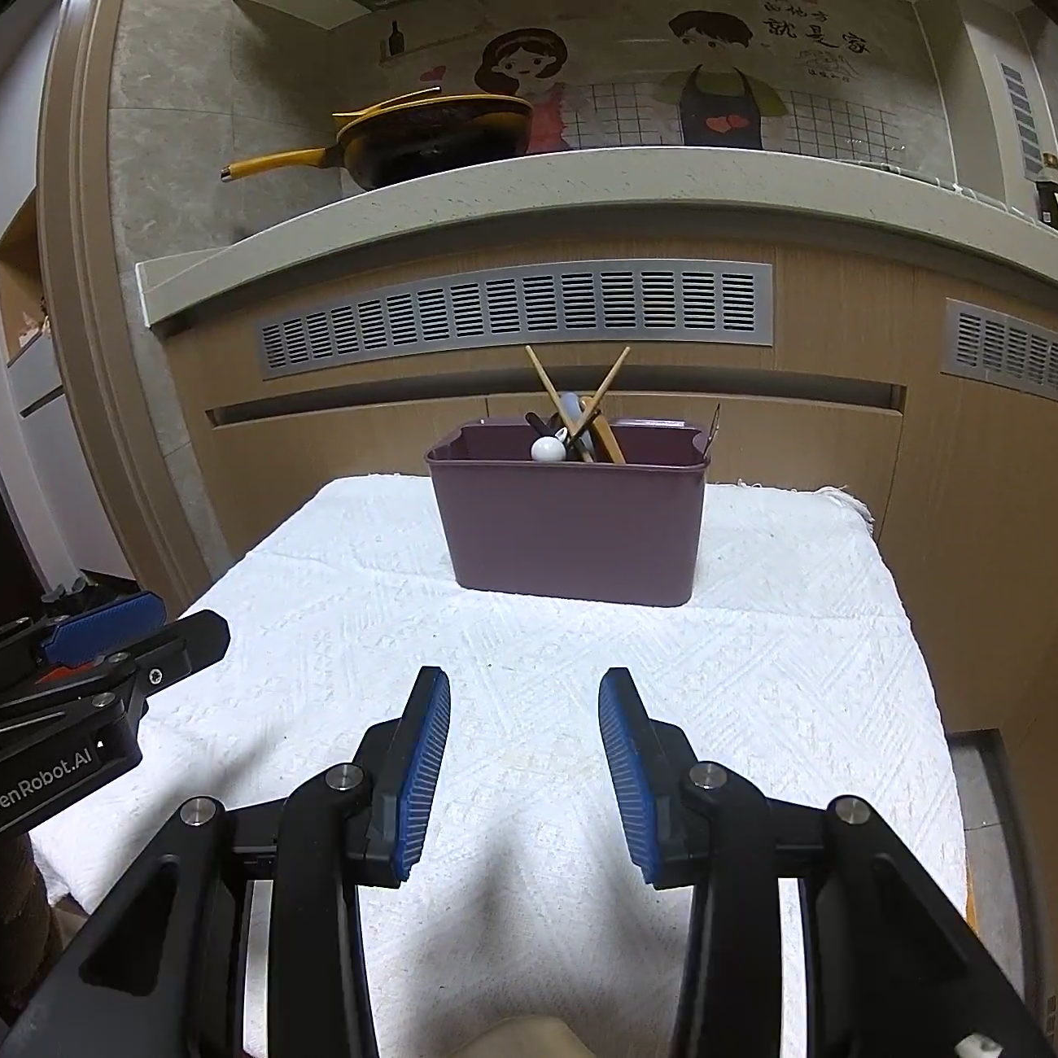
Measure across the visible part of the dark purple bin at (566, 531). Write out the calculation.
Actual size ≈ 17.9 cm
Opposite edges: (435, 494), (700, 517)
Apparent size = √((700 - 435)² + (517 - 494)²) = 266 px
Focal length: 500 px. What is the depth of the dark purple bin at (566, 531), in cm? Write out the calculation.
Distance from the camera = focal length · actual size / apparent size = 500 · 17.9 / 266 = 33.6 cm
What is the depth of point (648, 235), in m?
0.381
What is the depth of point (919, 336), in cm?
34.1
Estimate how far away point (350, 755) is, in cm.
25.7
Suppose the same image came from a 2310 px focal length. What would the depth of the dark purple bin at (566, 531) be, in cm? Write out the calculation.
Distance from the camera = focal length · actual size / apparent size = 2310 · 17.9 / 266 = 155.4 cm
